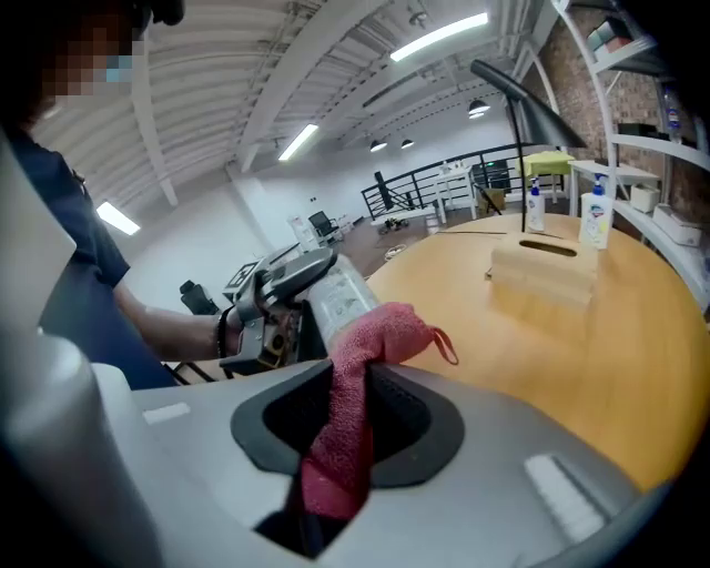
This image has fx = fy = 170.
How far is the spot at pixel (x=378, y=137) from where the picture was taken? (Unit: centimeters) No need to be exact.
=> 459
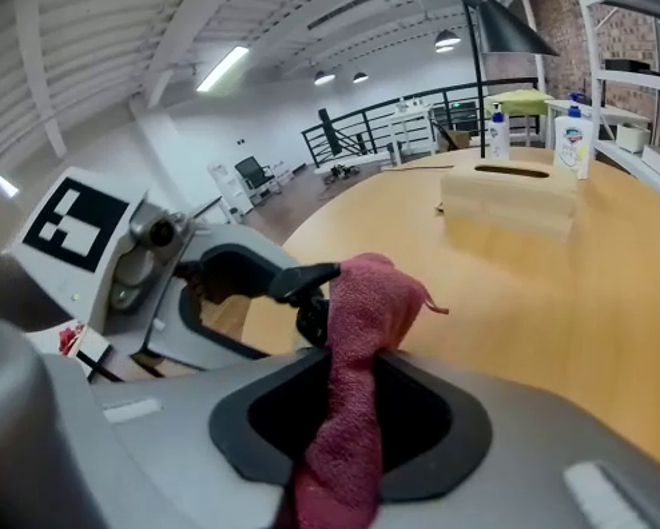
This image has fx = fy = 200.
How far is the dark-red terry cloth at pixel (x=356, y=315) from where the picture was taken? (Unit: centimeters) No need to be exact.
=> 10
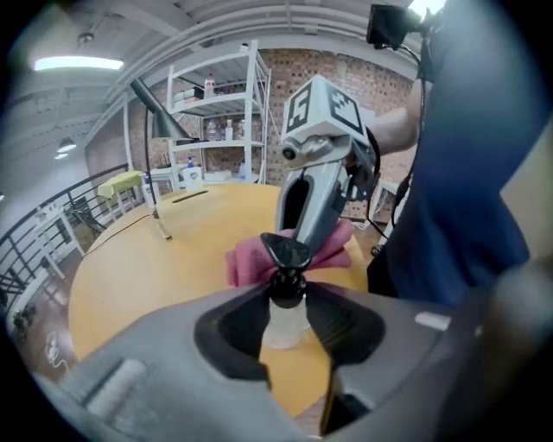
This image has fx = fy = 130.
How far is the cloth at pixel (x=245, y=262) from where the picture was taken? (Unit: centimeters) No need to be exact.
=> 9
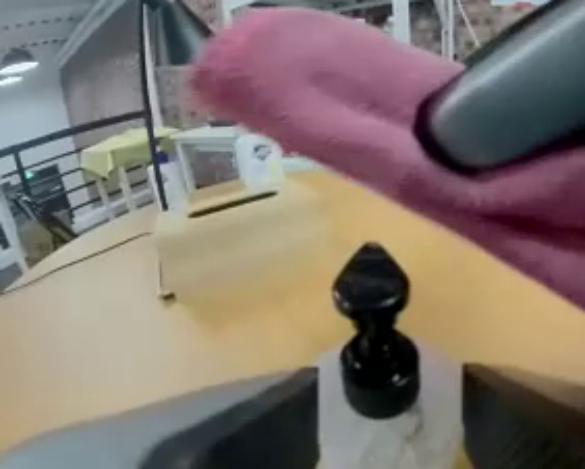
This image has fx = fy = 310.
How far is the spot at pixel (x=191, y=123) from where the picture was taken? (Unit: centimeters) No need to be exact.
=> 302
